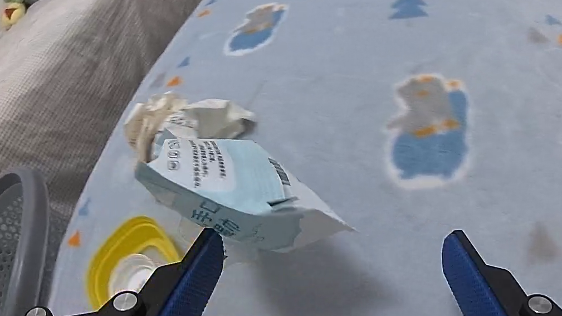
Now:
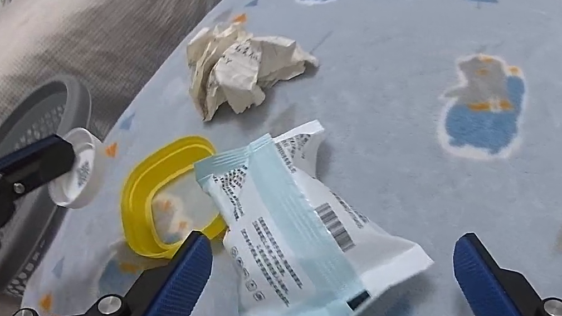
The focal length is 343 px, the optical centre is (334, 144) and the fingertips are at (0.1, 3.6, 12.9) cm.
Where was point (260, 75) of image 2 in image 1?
[200, 143]
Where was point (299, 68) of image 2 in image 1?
[238, 127]
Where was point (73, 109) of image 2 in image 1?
[31, 199]
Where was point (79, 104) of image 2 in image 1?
[36, 194]
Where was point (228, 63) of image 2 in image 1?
[165, 137]
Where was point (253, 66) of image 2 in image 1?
[191, 135]
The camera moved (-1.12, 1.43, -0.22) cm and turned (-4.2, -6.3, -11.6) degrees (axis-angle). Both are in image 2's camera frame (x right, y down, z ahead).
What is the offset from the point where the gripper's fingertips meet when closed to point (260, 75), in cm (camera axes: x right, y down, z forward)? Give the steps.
Match in image 1: (200, 143)
Lens distortion: small
With the camera's turn undone = (200, 143) rotated by (4.2, 6.3, 11.6) degrees = (246, 96)
Shift in y = 96 - 75 = 21 px
Pixels from centre = 96 - 144 = -48 px
Depth = (focal length * move down - pixels from centre * move ahead) / shift = (343 * 1.43 - (-48) * (-0.22)) / 21 = (490.49 - 10.56) / 21 = 479.93 / 21 = 22.9 cm
Right of the camera = (x - centre x) * depth / focal length = (260 - 334) * 22.9 / 343 = -4.9 cm
Down from the camera = (y - centre y) * depth / focal length = (75 - 144) * 22.9 / 343 = -4.6 cm
From the fingertips = (right, down, depth) - fingertips = (-4.9, -4.6, 22.9) - (0.1, 3.6, 12.9) = (-5.0, -8.2, 10.0) cm
Would closing now pinch that exact spot? no
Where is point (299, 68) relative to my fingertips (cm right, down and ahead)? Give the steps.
Match in image 1: (238, 127)
Lens distortion: small
With the camera's turn undone = (238, 127) rotated by (4.2, 6.3, 11.6) degrees = (285, 88)
Shift in y = 88 - 68 = 20 px
Pixels from centre = 88 - 144 = -56 px
Depth = (focal length * move down - pixels from centre * move ahead) / shift = (343 * 1.43 - (-56) * (-0.22)) / 20 = (490.49 - 12.32) / 20 = 478.17 / 20 = 23.9 cm
Right of the camera = (x - centre x) * depth / focal length = (299 - 334) * 23.9 / 343 = -2.4 cm
Down from the camera = (y - centre y) * depth / focal length = (68 - 144) * 23.9 / 343 = -5.3 cm
From the fingertips = (right, down, depth) - fingertips = (-2.4, -5.3, 23.9) - (0.1, 3.6, 12.9) = (-2.5, -8.9, 11.0) cm
Would closing now pinch that exact spot? no
